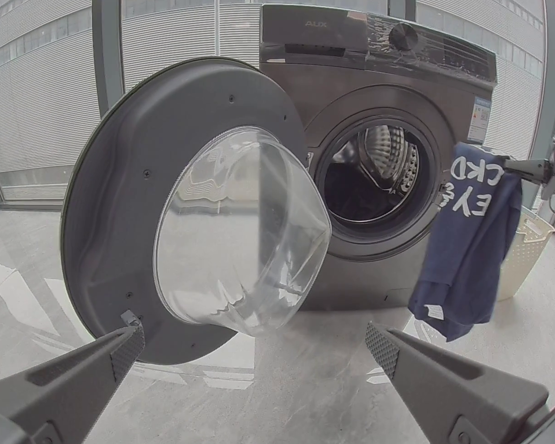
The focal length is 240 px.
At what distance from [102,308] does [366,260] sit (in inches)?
25.23

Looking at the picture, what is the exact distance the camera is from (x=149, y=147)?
6.95 inches

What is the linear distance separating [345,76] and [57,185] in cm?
178.4

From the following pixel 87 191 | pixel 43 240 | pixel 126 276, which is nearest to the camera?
pixel 87 191

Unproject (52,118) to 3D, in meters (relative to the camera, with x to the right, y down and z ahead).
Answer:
(-1.343, -0.619, 0.963)

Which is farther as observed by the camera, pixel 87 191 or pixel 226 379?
pixel 226 379

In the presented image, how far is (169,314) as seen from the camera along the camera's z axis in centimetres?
25.7

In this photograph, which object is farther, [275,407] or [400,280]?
[400,280]

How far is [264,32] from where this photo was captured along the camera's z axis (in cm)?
37.0

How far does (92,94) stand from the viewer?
93.1 cm

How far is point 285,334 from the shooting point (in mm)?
697

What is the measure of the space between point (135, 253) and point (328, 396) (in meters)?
0.60

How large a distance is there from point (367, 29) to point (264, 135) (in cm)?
33.3

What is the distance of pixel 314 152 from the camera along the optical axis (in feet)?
1.69

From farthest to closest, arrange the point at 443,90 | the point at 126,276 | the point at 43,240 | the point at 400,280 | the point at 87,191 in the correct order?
1. the point at 43,240
2. the point at 400,280
3. the point at 443,90
4. the point at 126,276
5. the point at 87,191

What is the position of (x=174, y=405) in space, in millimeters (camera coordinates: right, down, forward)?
(-241, 463, 469)

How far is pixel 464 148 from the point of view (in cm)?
32.8

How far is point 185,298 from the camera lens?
0.890 feet

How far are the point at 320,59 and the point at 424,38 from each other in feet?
0.80

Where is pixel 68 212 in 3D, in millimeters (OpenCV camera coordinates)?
(-164, -6, 144)

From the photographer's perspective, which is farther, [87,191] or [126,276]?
[126,276]

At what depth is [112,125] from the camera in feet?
0.50

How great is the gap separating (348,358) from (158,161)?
0.71 meters
